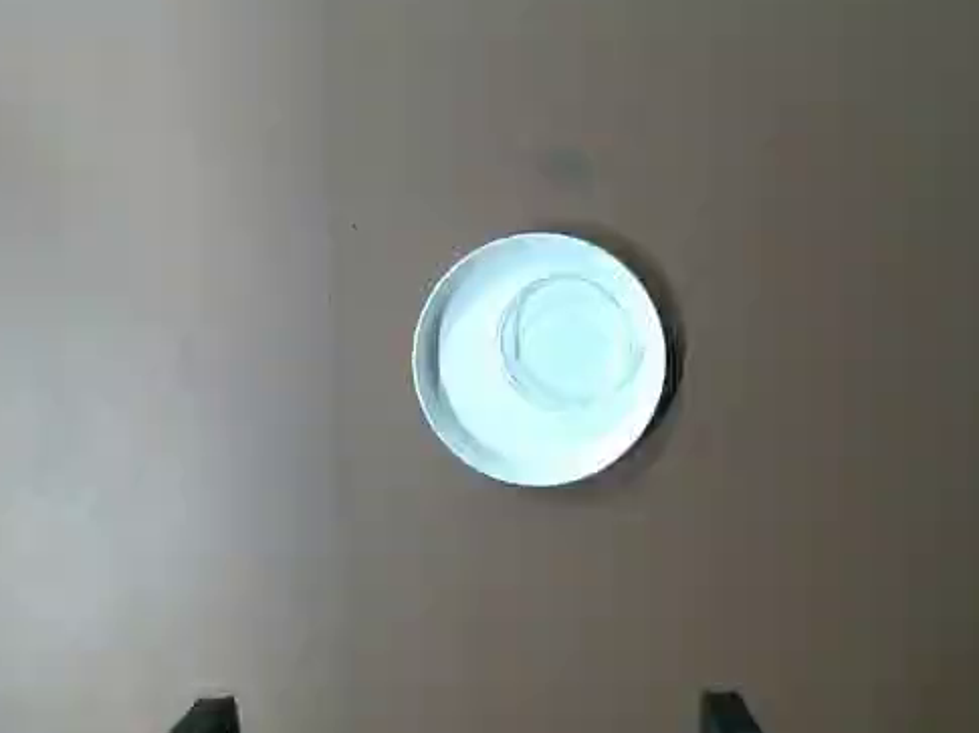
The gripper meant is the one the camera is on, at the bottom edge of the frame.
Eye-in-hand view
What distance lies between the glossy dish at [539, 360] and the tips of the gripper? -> 44.1 cm
